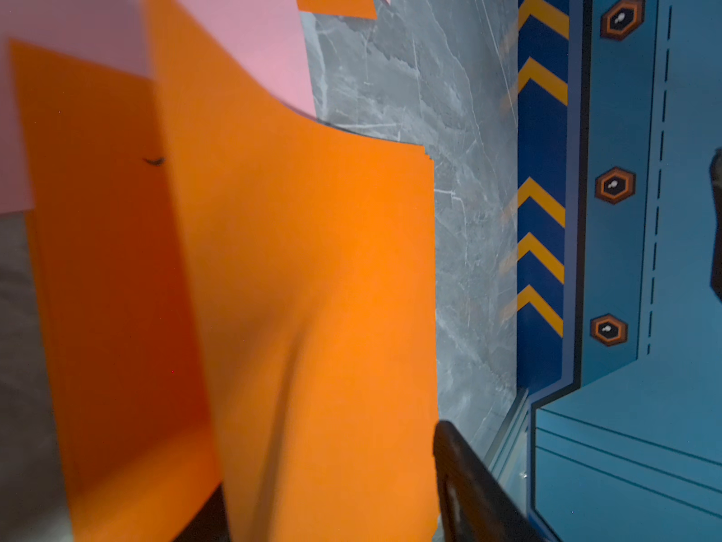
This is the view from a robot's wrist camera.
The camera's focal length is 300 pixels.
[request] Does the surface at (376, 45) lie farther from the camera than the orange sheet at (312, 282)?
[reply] Yes
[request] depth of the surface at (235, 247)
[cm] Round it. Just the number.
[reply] 12
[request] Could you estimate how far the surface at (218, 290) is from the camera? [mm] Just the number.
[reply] 113
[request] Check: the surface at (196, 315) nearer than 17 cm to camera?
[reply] Yes
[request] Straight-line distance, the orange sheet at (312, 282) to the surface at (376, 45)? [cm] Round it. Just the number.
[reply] 14
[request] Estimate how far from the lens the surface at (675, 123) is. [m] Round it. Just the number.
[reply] 0.38
